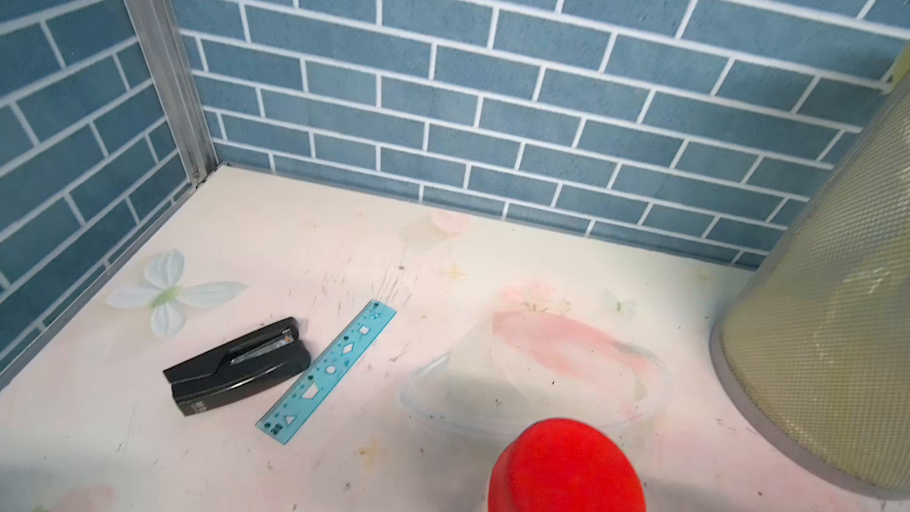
**If you scatter-plot the objects' pixel coordinates on matplotlib's default y-up axes without inverting them, which of the red cap at (566, 511) or the black stapler is plotted higher?
[A] the red cap
[B] the black stapler**
A

**Suppose scene points in front of the lens get negative z values. Which object's z is the minimum of the two, the black stapler or the red cap at (566, 511)?
[A] the red cap
[B] the black stapler**
B

**Turning the picture 90 degrees clockwise into portrait, which half would hold the black stapler, the top or bottom?
[A] top
[B] bottom**
A

**If you rotated the image a half turn, which side of the black stapler would the red cap at (566, 511) be on, left or right?
[A] right
[B] left**
B

**If a sensor reports each object's distance from the lens in meters, which reading would be higher, the black stapler or the red cap at (566, 511)?
[A] the black stapler
[B] the red cap**
A

